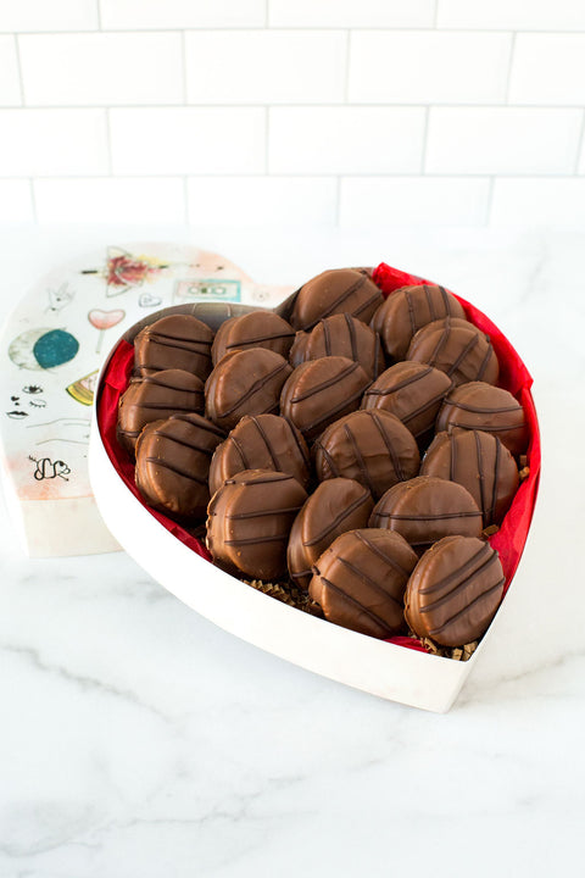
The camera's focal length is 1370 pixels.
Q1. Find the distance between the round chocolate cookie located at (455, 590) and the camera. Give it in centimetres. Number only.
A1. 68.8

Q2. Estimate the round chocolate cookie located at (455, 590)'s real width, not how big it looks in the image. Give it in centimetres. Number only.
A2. 5.5

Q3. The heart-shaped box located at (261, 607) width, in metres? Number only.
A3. 0.235

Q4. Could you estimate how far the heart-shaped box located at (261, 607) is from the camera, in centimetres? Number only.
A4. 71.0

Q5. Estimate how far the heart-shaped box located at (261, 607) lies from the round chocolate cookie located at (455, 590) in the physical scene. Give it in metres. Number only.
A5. 0.101

